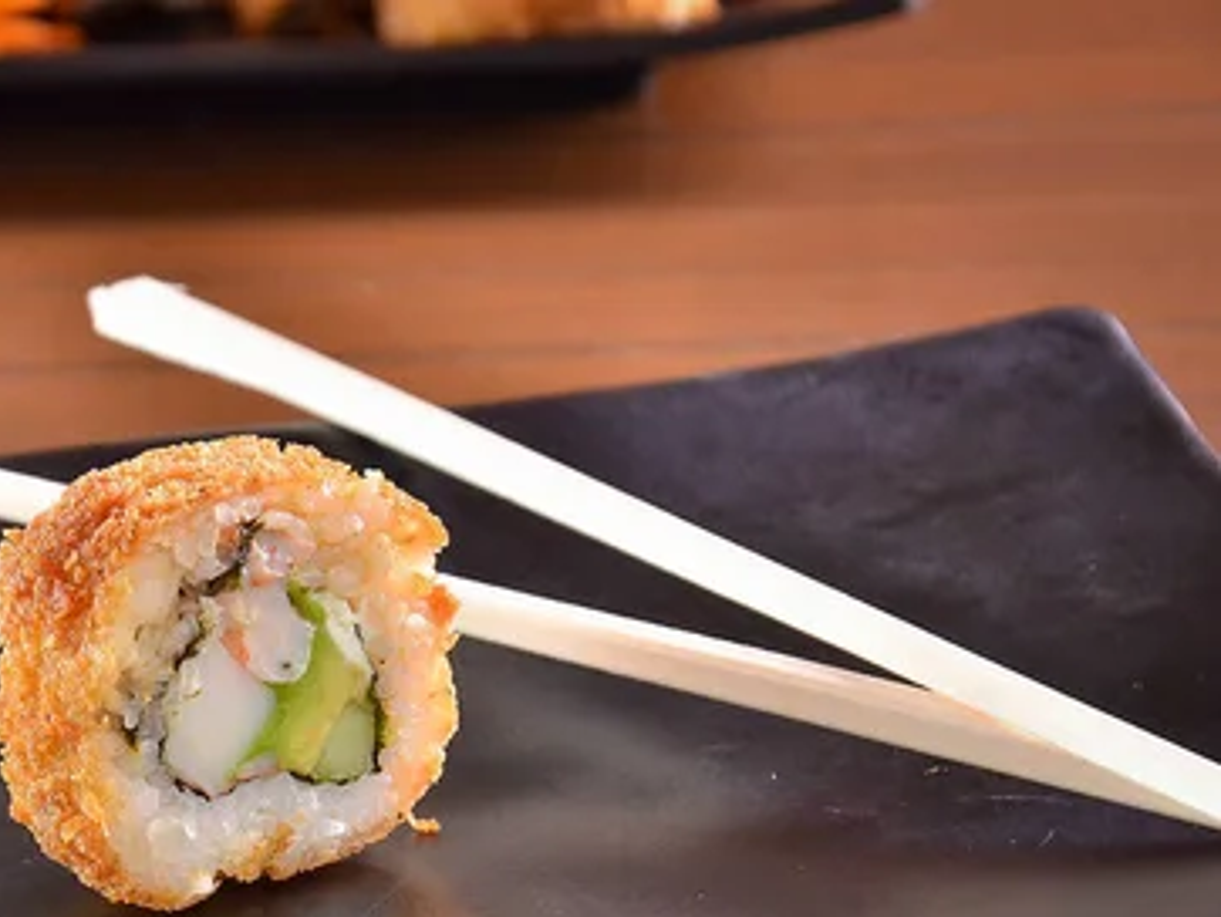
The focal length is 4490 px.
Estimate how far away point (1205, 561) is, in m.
0.429
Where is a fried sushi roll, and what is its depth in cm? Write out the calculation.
Position in the image: (220, 669)
Opposite edges: (11, 810), (440, 524)
Size in the image = sqrt((440 - 11)^2 + (810 - 524)^2) = 516 px
True size ≈ 4.4 cm
Depth = focal length * true size / size in the image = 4490 * 4.4 / 516 = 38.3 cm
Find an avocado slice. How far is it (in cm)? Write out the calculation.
Position in the image: (322, 692)
Opposite edges: (311, 777), (335, 598)
Size in the image = sqrt((335 - 311)^2 + (777 - 598)^2) = 181 px
True size ≈ 1.6 cm
Depth = focal length * true size / size in the image = 4490 * 1.6 / 181 = 39.7 cm
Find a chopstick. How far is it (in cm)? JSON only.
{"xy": [484, 601], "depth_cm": 40.8}
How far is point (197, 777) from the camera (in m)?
0.385
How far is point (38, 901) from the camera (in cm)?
38.4
